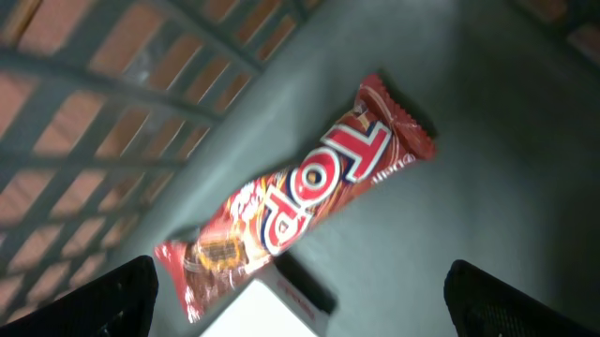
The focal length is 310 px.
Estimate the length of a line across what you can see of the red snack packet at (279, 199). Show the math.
Real size ≈ 17.3 cm
Endpoints: (172, 275), (406, 112)
Apparent size = √((406 − 172)² + (275 − 112)²) = 285 px
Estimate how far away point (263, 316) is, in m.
0.166
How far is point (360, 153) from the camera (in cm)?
14.8
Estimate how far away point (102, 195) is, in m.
0.144
